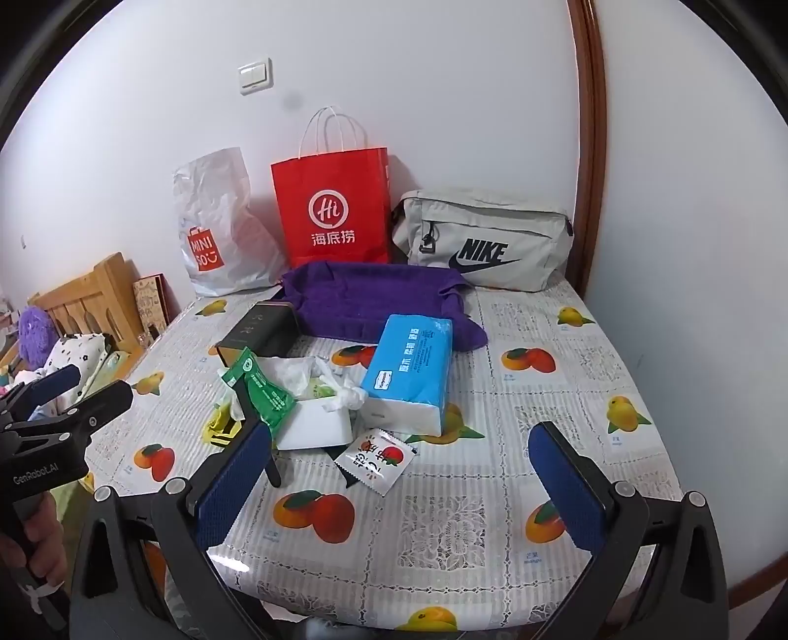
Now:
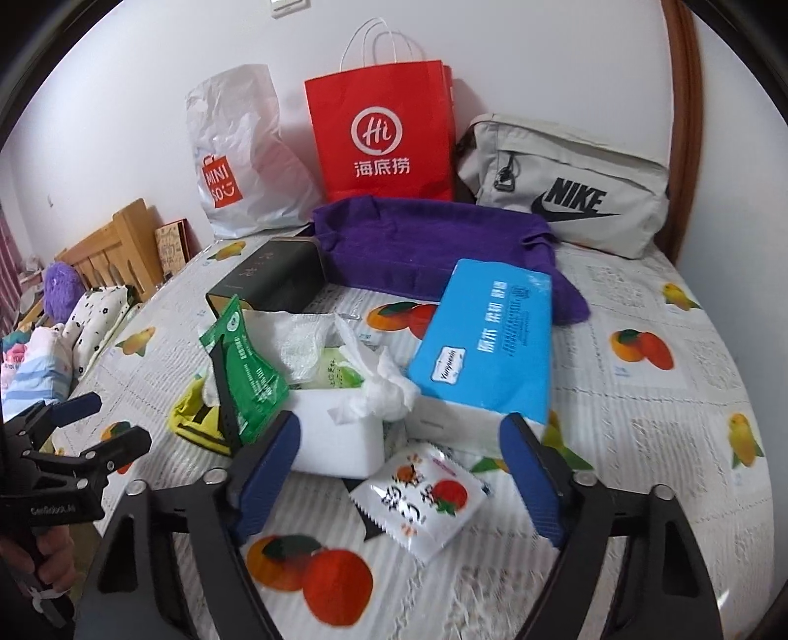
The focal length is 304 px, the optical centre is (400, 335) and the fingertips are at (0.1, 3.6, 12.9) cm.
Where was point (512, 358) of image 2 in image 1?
[418, 373]
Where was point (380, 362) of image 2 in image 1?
[345, 381]
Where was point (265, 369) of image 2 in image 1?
[277, 391]
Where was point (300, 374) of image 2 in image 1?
[298, 394]
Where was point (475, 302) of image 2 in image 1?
[398, 343]
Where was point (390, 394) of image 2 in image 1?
[352, 395]
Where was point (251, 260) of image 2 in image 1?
[246, 321]
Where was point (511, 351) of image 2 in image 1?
[418, 369]
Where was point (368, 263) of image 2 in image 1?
[328, 318]
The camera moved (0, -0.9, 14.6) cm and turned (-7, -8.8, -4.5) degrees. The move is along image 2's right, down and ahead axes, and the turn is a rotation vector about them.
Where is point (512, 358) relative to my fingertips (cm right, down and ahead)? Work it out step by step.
Same point in image 1: (418, 373)
Lens distortion: too large to triangulate
Depth by eye ~ 17.4 cm
Right of the camera ~ 6.7 cm
Down from the camera ~ 1.4 cm
Offset = (right, down, depth) - fingertips = (6.7, 1.4, 17.4) - (0.1, 3.6, 12.9) = (6.6, -2.2, 4.5) cm
Between the fingers? no
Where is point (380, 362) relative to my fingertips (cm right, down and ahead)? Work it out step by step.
Same point in image 1: (345, 381)
Lens distortion: small
Without the rotation = (345, 381) rotated by (7, 8.8, 4.5) degrees = (391, 341)
Shift in y = 341 - 362 = -21 px
Pixels from centre = 341 - 335 = 6 px
Depth = (focal length * move down - pixels from centre * move ahead) / shift = (304 * (-0.9) - 6 * 14.6) / (-21) = (-273.6 - 87.6) / (-21) = -361.2 / (-21) = 17.2 cm
Right of the camera = (x - centre x) * depth / focal length = (380 - 400) * 17.2 / 304 = -1.1 cm
Down from the camera = (y - centre y) * depth / focal length = (362 - 335) * 17.2 / 304 = 1.5 cm
Offset = (right, down, depth) - fingertips = (-1.1, 1.5, 17.2) - (0.1, 3.6, 12.9) = (-1.2, -2.1, 4.3) cm
Between the fingers? no
